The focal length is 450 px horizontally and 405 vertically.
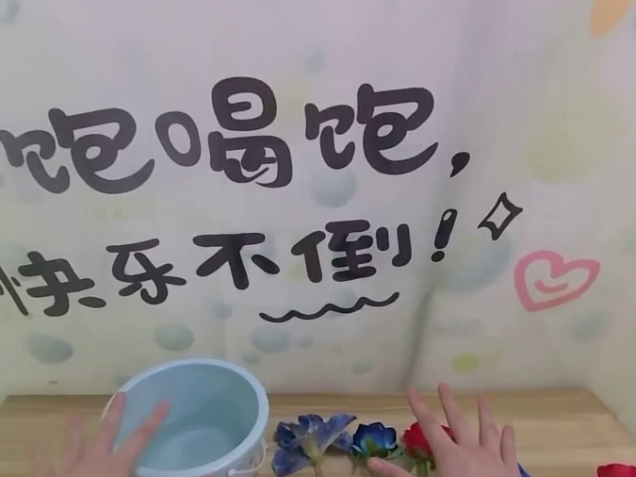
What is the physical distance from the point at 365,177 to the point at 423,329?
310 millimetres

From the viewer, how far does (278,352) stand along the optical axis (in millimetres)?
702

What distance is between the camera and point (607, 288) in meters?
0.678

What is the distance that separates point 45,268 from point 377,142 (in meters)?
0.441

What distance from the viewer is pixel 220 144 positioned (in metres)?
0.515

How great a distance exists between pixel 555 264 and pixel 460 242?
0.167 meters

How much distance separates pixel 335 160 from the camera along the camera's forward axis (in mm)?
526

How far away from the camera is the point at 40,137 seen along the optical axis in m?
0.477

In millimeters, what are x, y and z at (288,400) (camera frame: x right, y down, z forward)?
(-51, 308, 753)

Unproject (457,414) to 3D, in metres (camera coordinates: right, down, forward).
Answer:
(0.155, 0.216, 0.489)

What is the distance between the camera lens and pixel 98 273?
22.65 inches

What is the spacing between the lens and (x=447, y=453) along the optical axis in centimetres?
42.8

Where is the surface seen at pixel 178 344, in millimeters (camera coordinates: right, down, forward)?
(-214, 179, 670)

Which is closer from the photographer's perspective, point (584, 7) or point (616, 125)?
point (584, 7)

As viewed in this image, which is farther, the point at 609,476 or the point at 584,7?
the point at 609,476

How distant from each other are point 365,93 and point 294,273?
26.2 centimetres

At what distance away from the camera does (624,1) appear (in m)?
0.505

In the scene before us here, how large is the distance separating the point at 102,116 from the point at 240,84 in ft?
0.496

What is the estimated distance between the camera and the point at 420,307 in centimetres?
67.3

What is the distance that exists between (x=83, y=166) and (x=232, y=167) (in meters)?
0.163
